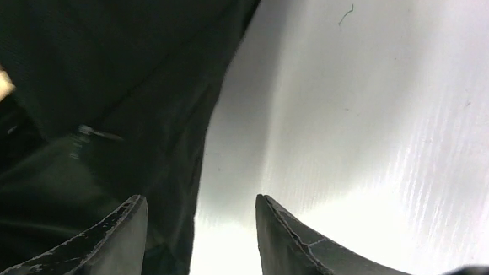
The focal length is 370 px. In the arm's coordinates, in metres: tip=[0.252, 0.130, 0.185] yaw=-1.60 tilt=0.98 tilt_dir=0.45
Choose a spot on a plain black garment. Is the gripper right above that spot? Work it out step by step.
Plain black garment: pixel (169, 5)
Spot straight below the gripper: (326, 169)
Gap right in the image ≈ -0.040 m
Gap up in the image ≈ 0.095 m
Image right, in the arm's axes = (cos(yaw), sin(yaw)) = (cos(-1.60), sin(-1.60)) = (-0.029, -1.000)
Image up, in the arm's axes = (-sin(yaw), cos(yaw)) = (1.000, -0.029)
Move = gap right * image right + gap up * image up = -0.040 * (-0.029, -1.000) + 0.095 * (1.000, -0.029) = (0.096, 0.037) m
Target = tip + move = (0.252, 0.130) + (0.096, 0.037) = (0.348, 0.167) m
Length of the move = sqrt(0.096^2 + 0.037^2) = 0.103 m
Lined up (within 0.02 m)? 0.103 >= 0.02, so no
